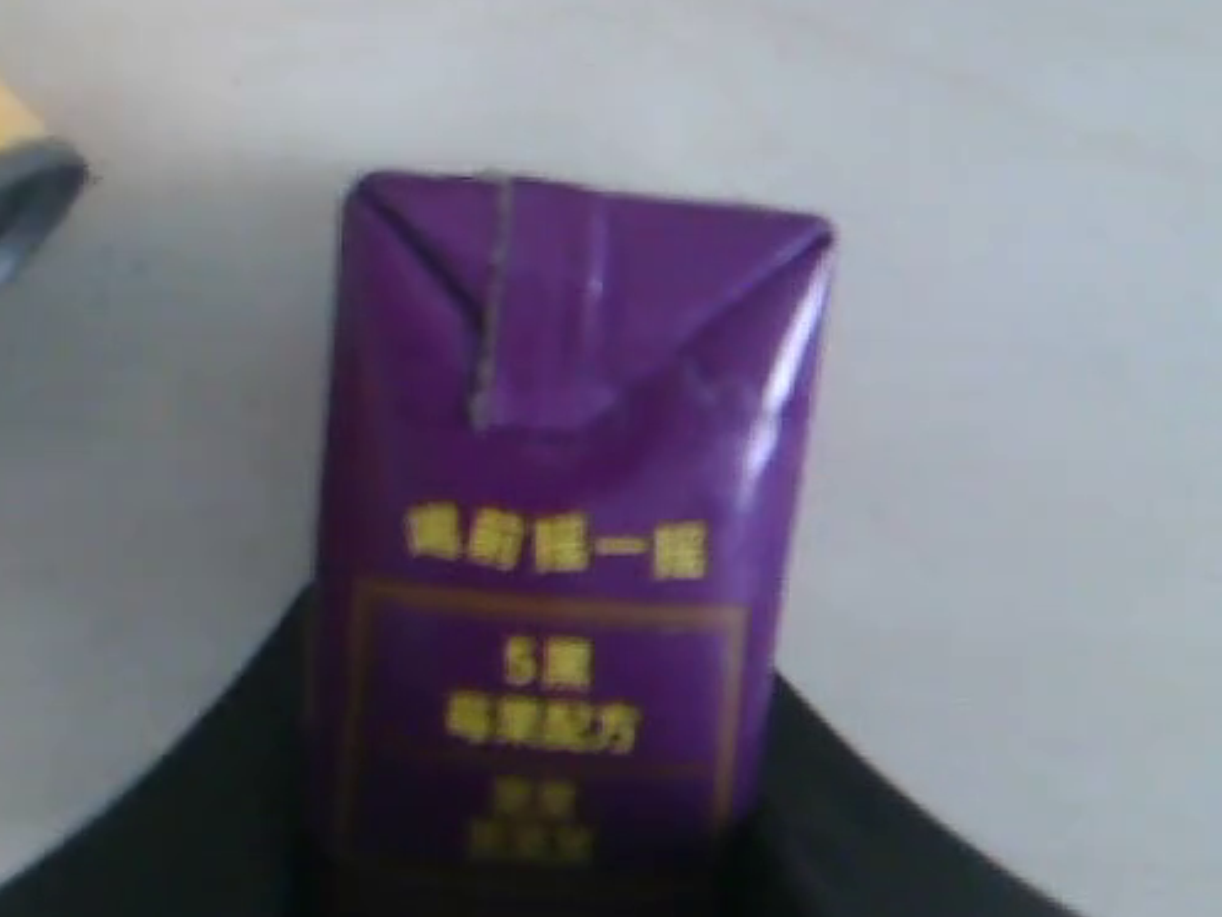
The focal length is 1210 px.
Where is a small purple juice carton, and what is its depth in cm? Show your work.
Pixel: (566, 448)
Endpoints: (315, 575), (778, 611)
Size in pixels = sqrt((778 - 315)^2 + (611 - 575)^2) = 464 px
Physical size: about 2.8 cm
Depth = focal length * physical size / size in pixels = 1210 * 2.8 / 464 = 7.3 cm
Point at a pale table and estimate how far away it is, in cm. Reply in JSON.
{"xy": [1009, 106], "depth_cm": 11.8}
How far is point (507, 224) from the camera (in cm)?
7.0
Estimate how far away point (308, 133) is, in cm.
13.4
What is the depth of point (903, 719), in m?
0.128
